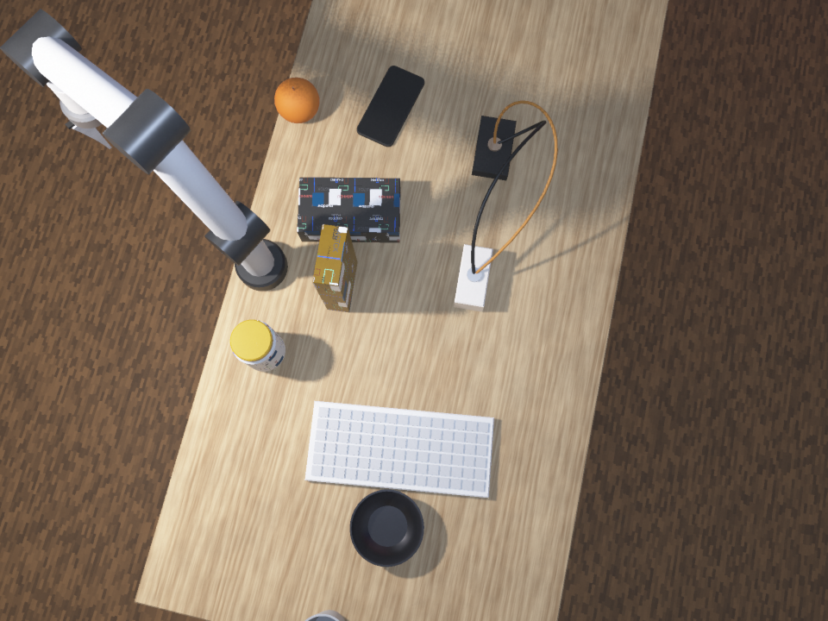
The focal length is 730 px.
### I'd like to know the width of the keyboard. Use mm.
128 mm

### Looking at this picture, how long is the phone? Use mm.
150 mm

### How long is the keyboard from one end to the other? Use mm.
300 mm

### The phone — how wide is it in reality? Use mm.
72 mm

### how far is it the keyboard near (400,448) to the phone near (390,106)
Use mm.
618 mm

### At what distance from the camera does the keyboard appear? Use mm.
1197 mm

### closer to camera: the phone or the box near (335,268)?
the box

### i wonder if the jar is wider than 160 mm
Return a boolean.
false

